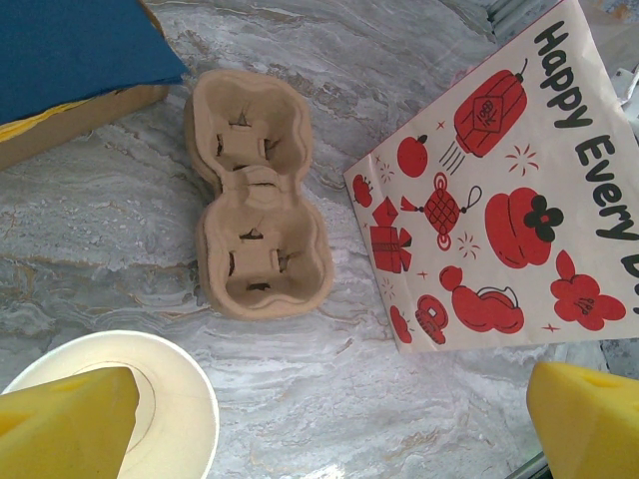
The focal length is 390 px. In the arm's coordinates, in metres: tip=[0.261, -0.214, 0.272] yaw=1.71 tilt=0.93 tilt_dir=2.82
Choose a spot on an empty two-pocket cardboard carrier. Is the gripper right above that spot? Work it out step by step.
Empty two-pocket cardboard carrier: pixel (262, 200)
Going straight down, the gripper lands at: (210, 384)
Gap right in the picture ≈ 0.049 m
Gap up in the picture ≈ 0.142 m
Picture right, in the arm's axes = (cos(yaw), sin(yaw)) = (cos(1.71), sin(1.71)) = (-0.139, 0.990)
Picture up, in the arm's axes = (-sin(yaw), cos(yaw)) = (-0.990, -0.139)
Move = gap right * picture right + gap up * picture up = 0.049 * (-0.139, 0.990) + 0.142 * (-0.990, -0.139) = (-0.147, 0.029) m
Goal = tip + move = (0.261, -0.214) + (-0.147, 0.029) = (0.114, -0.185) m
Length of the move = sqrt((-0.147)^2 + 0.029^2) = 0.150 m
Lined up (within 0.02 m)? 0.150 >= 0.02, so no
